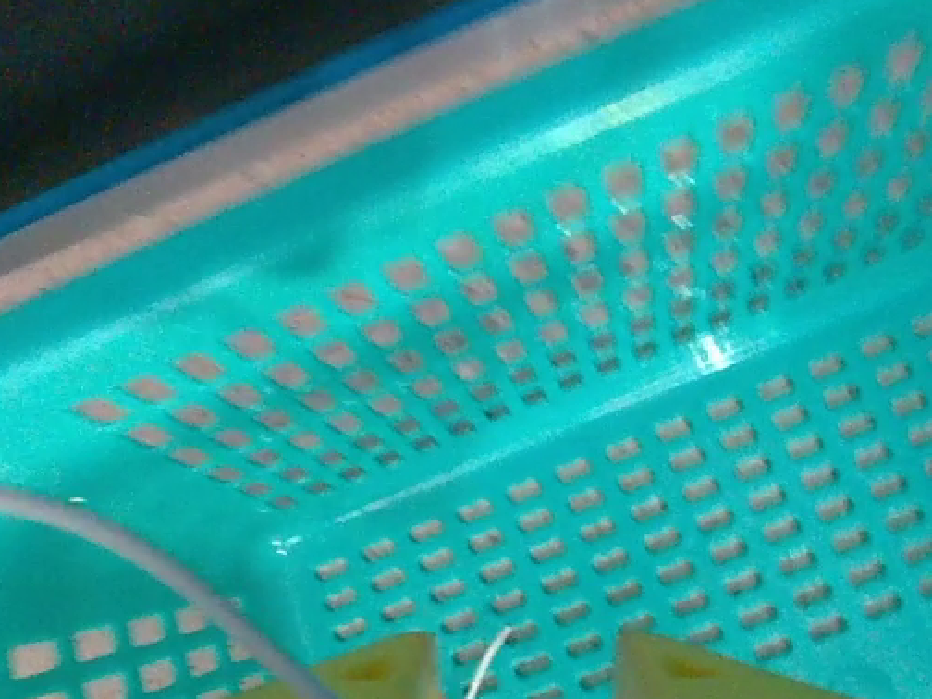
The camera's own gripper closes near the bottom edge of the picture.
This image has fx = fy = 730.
> distance gripper fingertips→the teal basket at (x=753, y=228)?
Looks like 10.9 cm.
